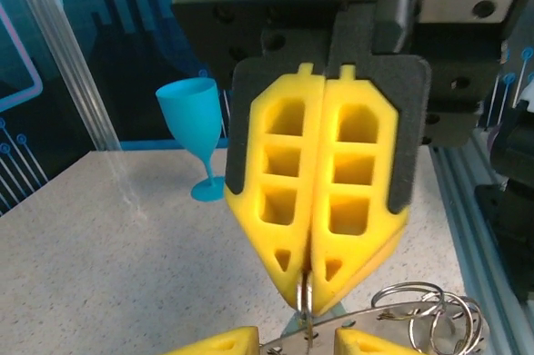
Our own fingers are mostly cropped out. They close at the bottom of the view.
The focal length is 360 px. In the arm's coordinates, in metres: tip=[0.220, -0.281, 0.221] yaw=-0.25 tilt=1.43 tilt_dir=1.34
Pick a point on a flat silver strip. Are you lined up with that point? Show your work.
Flat silver strip: pixel (359, 320)
Spot straight below the gripper: below the picture
Gap right in the picture ≈ 0.019 m
Gap up in the picture ≈ 0.015 m
Picture right, in the arm's axes = (cos(yaw), sin(yaw)) = (cos(-0.25), sin(-0.25)) = (0.969, -0.247)
Picture up, in the arm's axes = (-sin(yaw), cos(yaw)) = (0.247, 0.969)
Move = gap right × picture right + gap up × picture up = 0.019 × (0.969, -0.247) + 0.015 × (0.247, 0.969) = (0.022, 0.010) m
New position = tip + move = (0.220, -0.281) + (0.022, 0.010) = (0.242, -0.271) m
Distance to move = √(0.022² + 0.010²) = 0.024 m
Lined up (within 0.02 m)? 0.024 ≥ 0.02, so no
